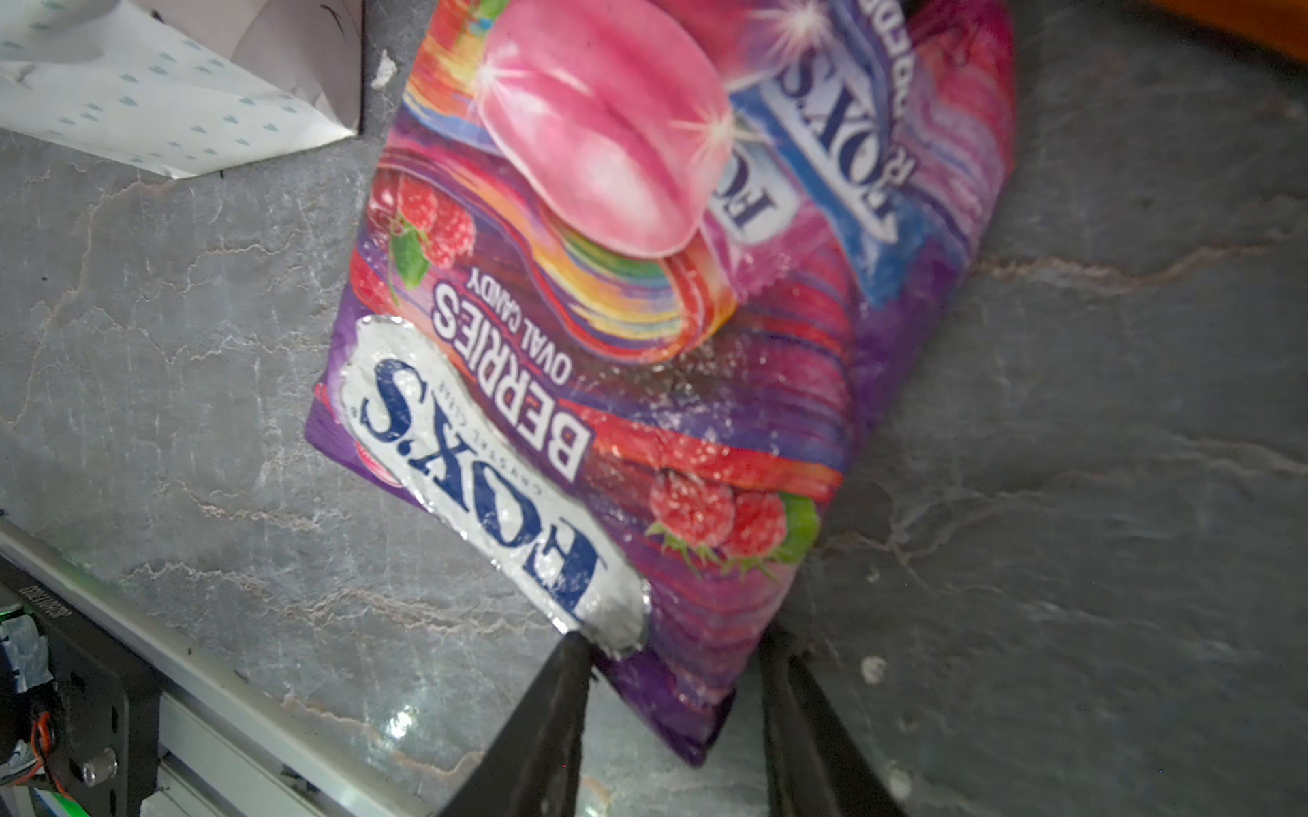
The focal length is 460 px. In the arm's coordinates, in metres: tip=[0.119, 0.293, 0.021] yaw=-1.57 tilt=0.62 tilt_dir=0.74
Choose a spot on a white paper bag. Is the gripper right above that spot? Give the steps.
White paper bag: at (179, 89)
Going straight down, the gripper lands at: (666, 656)
Gap right in the picture ≈ -0.132 m
Gap up in the picture ≈ 0.126 m
Picture right, in the arm's axes = (cos(yaw), sin(yaw)) = (cos(-1.57), sin(-1.57)) = (0.001, -1.000)
Picture up, in the arm's axes = (-sin(yaw), cos(yaw)) = (1.000, 0.001)
Move = gap right × picture right + gap up × picture up = -0.132 × (0.001, -1.000) + 0.126 × (1.000, 0.001) = (0.126, 0.132) m
New position = tip + move = (0.119, 0.293) + (0.126, 0.132) = (0.245, 0.425) m
Distance to move = √(0.126² + 0.132²) = 0.182 m
Lined up (within 0.02 m)? 0.182 ≥ 0.02, so no
